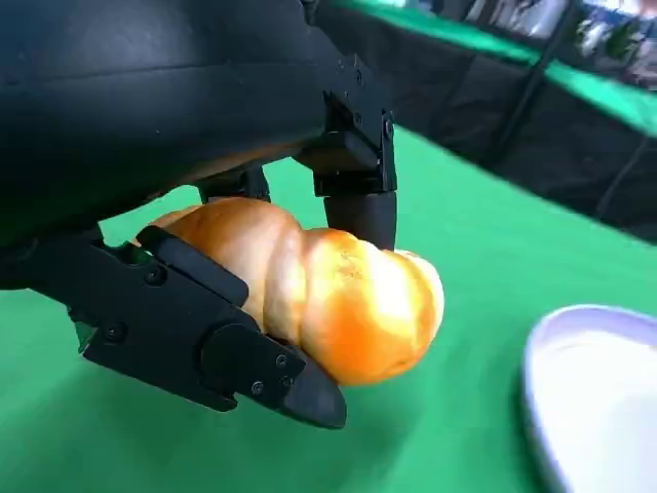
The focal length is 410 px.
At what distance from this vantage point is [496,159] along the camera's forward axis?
35.85 inches

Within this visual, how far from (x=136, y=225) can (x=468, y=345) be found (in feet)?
0.70

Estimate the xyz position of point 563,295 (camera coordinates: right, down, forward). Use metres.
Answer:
(0.174, 0.036, 0.305)

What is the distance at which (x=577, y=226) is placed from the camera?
43.4 centimetres

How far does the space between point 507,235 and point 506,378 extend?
185mm

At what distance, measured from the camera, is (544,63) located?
2.569 feet

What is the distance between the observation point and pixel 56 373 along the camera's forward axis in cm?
15.9

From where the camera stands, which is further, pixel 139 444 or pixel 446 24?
pixel 446 24

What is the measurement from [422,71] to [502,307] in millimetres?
785

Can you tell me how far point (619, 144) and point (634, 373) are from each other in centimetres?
73.1

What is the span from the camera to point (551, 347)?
22.7 cm

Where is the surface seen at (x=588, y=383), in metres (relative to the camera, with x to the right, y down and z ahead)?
(0.141, 0.075, 0.222)

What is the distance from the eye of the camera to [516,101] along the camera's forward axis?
2.743 ft

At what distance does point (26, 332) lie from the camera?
170 mm

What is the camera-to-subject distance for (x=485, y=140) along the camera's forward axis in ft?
2.96

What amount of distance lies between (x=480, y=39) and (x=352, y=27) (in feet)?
0.98

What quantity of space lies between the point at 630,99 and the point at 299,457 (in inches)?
39.96

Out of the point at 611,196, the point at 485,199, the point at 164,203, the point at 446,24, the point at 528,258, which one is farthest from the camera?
the point at 446,24

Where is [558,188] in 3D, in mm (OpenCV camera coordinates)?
(491, -131, 876)

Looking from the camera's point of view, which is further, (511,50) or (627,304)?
(511,50)

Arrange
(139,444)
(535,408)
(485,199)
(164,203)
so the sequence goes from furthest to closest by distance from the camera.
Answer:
(485,199)
(164,203)
(535,408)
(139,444)

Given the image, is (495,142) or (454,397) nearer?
(454,397)

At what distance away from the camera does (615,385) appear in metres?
0.23
